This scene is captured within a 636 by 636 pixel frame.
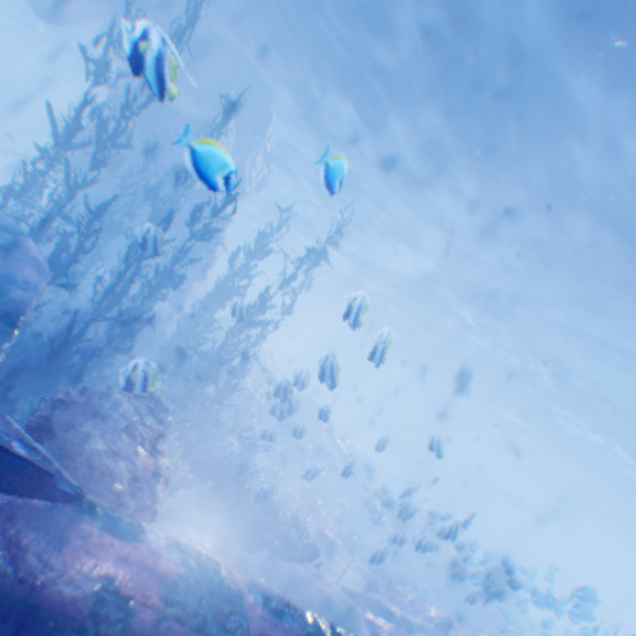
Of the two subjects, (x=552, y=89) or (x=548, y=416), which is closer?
(x=552, y=89)

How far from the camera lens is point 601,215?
18033 mm

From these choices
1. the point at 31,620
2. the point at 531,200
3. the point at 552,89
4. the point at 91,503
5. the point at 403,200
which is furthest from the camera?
the point at 403,200

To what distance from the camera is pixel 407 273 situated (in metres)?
33.5

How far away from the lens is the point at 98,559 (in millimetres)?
3220

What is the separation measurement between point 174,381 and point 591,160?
12.6 meters

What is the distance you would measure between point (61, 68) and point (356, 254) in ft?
103

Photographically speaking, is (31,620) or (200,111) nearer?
(31,620)

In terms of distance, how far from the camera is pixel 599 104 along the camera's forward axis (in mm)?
14947

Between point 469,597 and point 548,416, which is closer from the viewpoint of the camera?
point 469,597

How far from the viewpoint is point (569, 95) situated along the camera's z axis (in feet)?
50.4

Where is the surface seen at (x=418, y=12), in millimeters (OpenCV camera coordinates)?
(2374, -7278, 16695)

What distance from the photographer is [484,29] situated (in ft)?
51.2

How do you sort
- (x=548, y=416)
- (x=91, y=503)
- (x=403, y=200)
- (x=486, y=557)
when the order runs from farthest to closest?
(x=548, y=416), (x=403, y=200), (x=486, y=557), (x=91, y=503)

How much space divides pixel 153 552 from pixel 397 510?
10.6 meters

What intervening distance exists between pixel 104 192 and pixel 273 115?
28.1 feet

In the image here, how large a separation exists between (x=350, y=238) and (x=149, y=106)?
75.0 ft

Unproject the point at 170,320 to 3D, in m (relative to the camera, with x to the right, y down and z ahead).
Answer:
(-5.51, 0.26, 22.17)

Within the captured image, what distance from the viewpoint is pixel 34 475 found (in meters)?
3.63

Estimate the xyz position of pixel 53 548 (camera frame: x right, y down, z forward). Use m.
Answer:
(-1.50, 1.30, 3.13)

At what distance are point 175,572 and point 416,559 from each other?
28077 mm

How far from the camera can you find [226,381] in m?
16.6

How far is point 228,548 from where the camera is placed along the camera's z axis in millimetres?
11607
